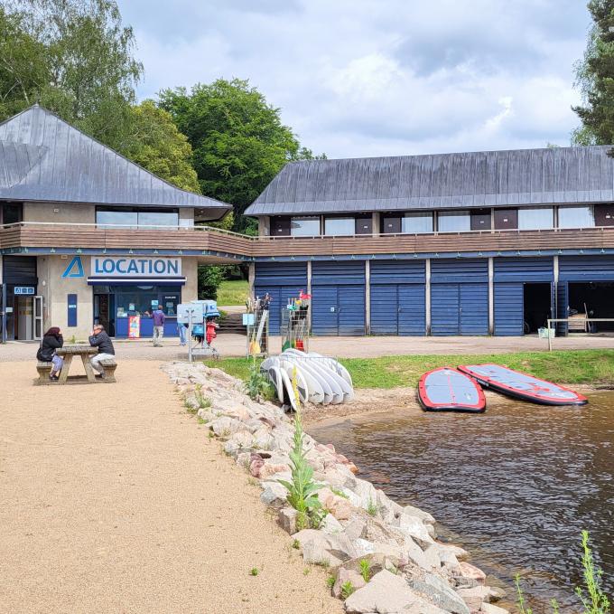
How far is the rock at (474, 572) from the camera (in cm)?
756.2
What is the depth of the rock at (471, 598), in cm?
665.2
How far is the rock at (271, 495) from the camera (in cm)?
763.3
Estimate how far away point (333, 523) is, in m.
6.951
